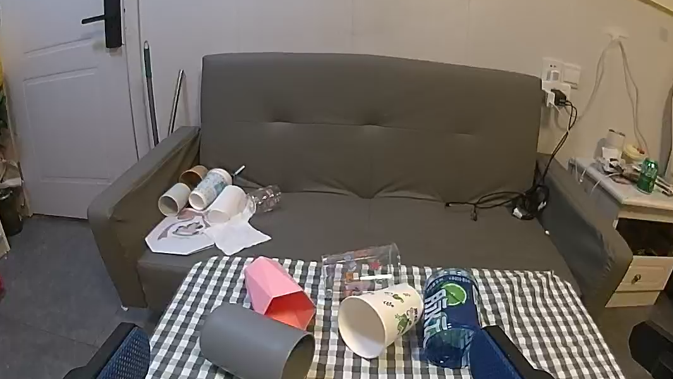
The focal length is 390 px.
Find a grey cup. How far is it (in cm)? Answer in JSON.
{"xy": [258, 350], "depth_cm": 34.4}
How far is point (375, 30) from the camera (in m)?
1.200
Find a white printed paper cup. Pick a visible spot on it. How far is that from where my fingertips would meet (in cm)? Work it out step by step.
Where the fingertips would meet: at (308, 318), depth ≈ 13.1 cm
White printed paper cup: at (381, 319), depth ≈ 38.3 cm
Forward = object depth - fingertip depth = 38.3 - 13.1 = 25.2 cm
Right of the fingertips ≈ 7.4 cm
Down from the fingertips ≈ 6.9 cm
Total distance = √(forward² + right² + down²) = √(25.2² + 7.4² + 6.9²) = 27.2 cm
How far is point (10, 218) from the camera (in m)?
1.591
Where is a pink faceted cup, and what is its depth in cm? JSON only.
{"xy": [277, 293], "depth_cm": 42.1}
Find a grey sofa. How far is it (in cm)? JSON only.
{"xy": [368, 164], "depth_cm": 125.3}
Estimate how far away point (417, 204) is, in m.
1.211
